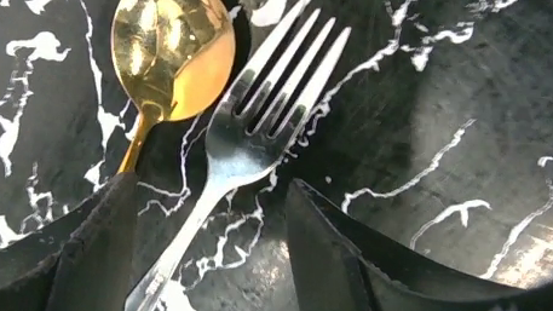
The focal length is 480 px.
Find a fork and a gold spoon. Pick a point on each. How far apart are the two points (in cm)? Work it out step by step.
Fork: at (253, 126), depth ~ 14.4 cm
Gold spoon: at (173, 47), depth ~ 13.0 cm
Gap in the image plane ~ 3.2 cm
Depth gap = 14.4 - 13.0 = 1.4 cm
Total distance = sqrt(gap in the image plane**2 + depth gap**2) = sqrt(3.2**2 + 1.4**2) = 3.5 cm
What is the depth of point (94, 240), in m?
0.101
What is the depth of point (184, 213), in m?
0.164
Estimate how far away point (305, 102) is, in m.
0.141
